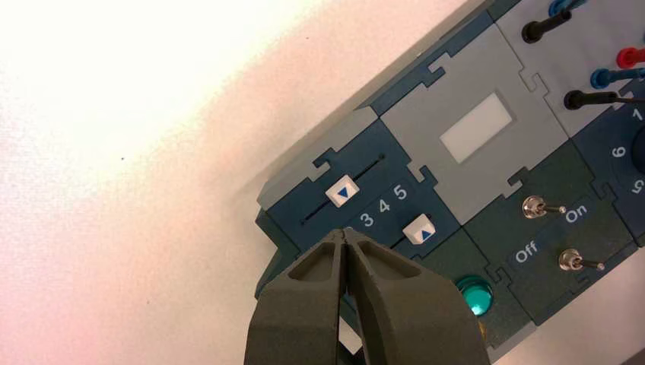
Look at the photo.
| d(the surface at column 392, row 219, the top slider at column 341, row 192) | 4.4 cm |
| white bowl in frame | No |
